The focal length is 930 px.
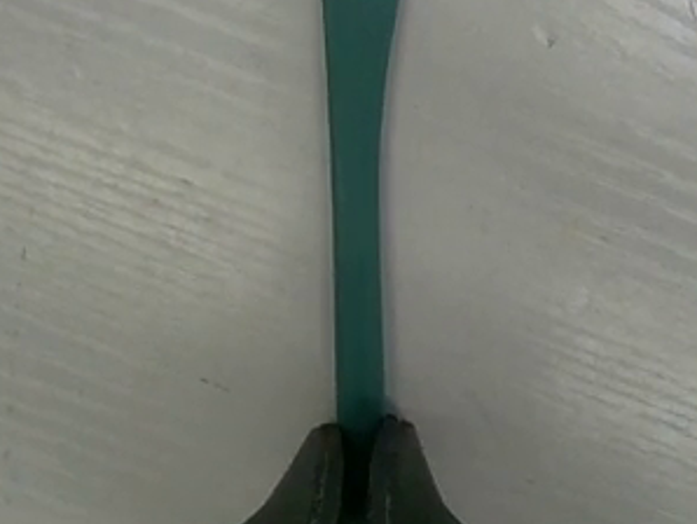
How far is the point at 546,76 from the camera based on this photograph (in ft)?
0.408

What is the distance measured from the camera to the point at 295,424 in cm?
14.4

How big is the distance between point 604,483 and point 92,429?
82 mm

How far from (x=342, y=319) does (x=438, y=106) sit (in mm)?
34

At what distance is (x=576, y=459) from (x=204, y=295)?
0.205ft

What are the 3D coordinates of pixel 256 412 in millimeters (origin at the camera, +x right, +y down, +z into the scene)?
(-14, 24, 144)

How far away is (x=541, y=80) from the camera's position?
124 millimetres

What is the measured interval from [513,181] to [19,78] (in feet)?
0.228

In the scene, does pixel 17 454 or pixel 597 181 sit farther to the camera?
pixel 17 454

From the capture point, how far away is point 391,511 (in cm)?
10.3

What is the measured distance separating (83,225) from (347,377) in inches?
1.75

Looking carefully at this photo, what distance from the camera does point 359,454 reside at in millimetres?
135

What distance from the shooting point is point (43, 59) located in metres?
0.130

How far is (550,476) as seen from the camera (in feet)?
0.467

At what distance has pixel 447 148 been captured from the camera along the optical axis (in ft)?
0.422

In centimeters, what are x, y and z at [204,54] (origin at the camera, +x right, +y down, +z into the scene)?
(-1.9, -2.8, 12.8)

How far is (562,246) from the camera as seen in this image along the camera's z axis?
0.430 feet

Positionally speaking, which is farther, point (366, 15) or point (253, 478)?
point (253, 478)

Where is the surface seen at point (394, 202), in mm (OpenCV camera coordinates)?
(7, -8, 132)

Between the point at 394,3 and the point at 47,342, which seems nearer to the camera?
the point at 394,3

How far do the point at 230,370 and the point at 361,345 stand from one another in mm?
21
